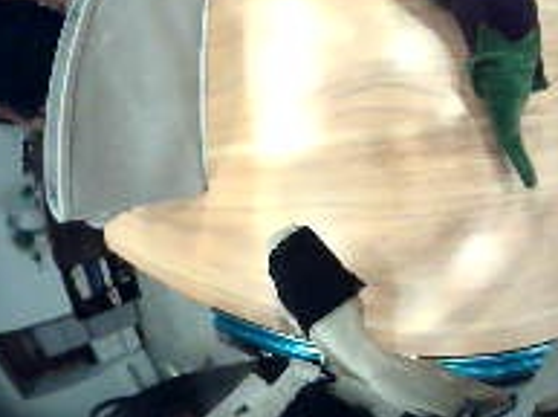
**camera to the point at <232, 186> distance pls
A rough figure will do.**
approximately 24 centimeters

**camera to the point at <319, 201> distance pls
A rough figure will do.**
approximately 19 centimeters

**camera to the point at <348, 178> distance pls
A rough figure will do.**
approximately 17 centimeters

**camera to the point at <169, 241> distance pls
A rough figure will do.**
approximately 32 centimeters

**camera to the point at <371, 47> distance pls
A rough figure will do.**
approximately 14 centimeters

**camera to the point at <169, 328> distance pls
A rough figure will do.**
approximately 205 centimeters

